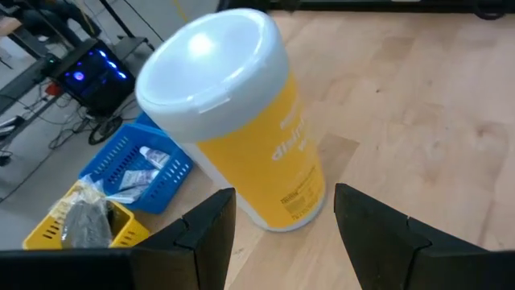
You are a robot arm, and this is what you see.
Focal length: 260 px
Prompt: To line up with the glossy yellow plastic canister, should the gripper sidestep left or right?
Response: left

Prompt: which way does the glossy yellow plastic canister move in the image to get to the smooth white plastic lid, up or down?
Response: up

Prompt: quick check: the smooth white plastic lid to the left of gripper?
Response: yes

